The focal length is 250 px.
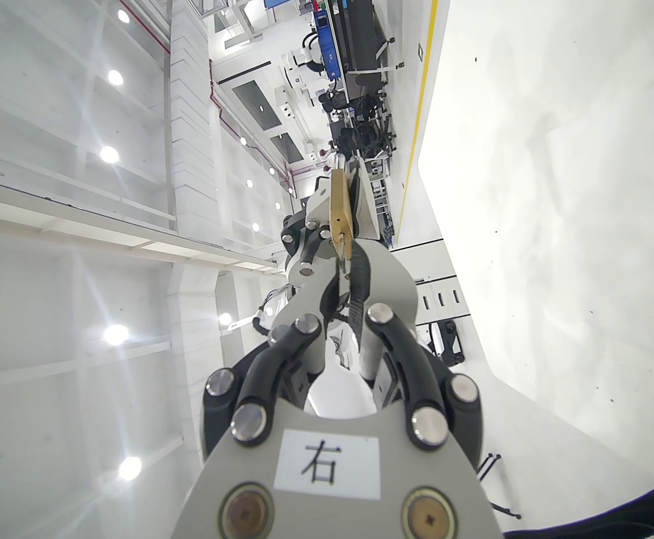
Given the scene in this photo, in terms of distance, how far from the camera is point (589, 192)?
207 millimetres

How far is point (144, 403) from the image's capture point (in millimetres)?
3099

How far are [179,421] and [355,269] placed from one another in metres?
4.84

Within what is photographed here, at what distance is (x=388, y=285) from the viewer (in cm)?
11.2

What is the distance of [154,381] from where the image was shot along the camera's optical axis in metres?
3.33

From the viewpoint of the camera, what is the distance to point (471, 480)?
0.06 m

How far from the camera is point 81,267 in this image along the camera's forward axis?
2.73m

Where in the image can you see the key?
[343, 252]

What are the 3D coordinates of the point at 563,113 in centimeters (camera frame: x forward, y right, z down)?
(21.0, 21.4, -13.3)

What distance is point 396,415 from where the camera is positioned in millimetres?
71

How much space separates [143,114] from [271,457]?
5.72 metres

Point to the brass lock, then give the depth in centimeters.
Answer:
(339, 203), 17.5 centimeters

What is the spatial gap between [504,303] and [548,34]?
14.61 inches

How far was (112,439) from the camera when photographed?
8.341ft

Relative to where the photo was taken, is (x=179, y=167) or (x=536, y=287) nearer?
(x=536, y=287)

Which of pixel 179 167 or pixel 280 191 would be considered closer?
pixel 179 167

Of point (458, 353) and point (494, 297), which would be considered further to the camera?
point (458, 353)

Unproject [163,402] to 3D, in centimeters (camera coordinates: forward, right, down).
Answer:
(338.8, -253.3, 219.7)

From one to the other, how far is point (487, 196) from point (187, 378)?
14.528 ft
